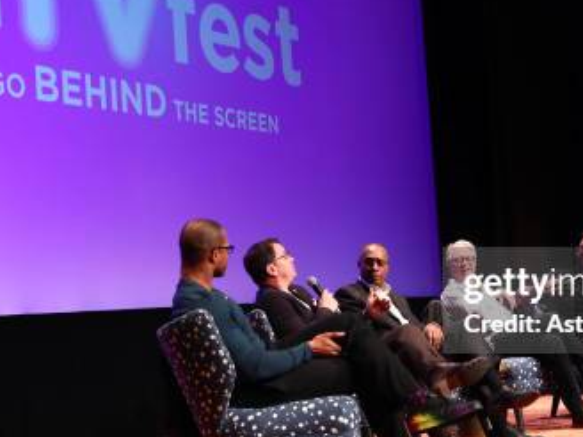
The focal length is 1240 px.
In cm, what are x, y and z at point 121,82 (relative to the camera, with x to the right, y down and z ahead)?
(-77, -62, 568)

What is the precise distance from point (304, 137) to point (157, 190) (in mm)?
1300

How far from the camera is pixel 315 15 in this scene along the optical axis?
716 centimetres

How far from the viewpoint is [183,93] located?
6.04m

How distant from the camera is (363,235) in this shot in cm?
728

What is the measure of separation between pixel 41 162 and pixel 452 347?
73.9 inches

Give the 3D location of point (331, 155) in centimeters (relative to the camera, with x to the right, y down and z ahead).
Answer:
(23, -36, 707)

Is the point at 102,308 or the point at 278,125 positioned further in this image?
the point at 278,125

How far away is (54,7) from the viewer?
5351mm

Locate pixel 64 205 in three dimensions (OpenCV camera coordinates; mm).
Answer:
(-963, -58, 5336)

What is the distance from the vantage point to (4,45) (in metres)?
5.10

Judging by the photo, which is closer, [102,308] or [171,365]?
[171,365]

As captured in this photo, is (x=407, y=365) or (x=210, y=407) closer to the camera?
(x=210, y=407)

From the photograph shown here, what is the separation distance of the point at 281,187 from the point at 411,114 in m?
1.77

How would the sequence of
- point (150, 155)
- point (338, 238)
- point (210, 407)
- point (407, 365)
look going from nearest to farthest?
1. point (210, 407)
2. point (407, 365)
3. point (150, 155)
4. point (338, 238)

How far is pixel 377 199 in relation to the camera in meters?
7.50

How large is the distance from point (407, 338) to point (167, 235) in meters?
1.57

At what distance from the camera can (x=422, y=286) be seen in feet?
26.0

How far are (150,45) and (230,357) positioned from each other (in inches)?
101

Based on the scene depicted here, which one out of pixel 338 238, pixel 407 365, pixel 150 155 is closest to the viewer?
pixel 407 365

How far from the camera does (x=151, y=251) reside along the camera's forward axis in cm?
577

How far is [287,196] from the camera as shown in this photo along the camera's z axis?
21.8 ft

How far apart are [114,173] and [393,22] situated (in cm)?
300
